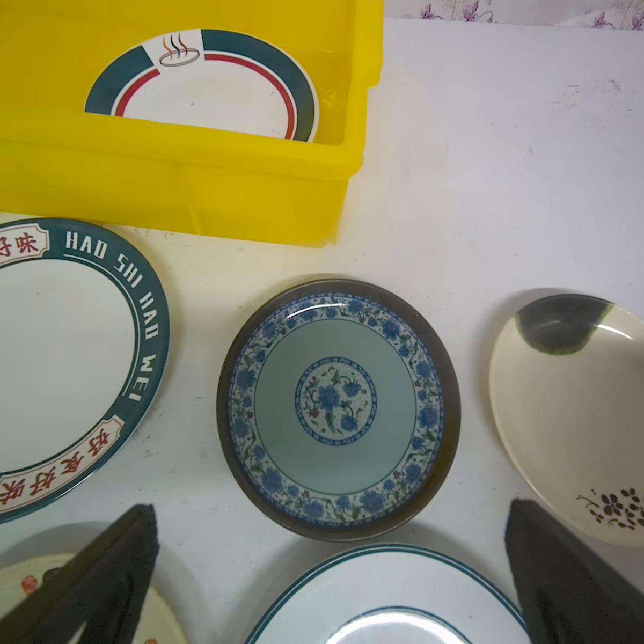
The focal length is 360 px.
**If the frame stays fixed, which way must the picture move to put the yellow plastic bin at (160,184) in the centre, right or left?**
right

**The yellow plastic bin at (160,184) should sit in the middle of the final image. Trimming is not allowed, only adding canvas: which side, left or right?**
left

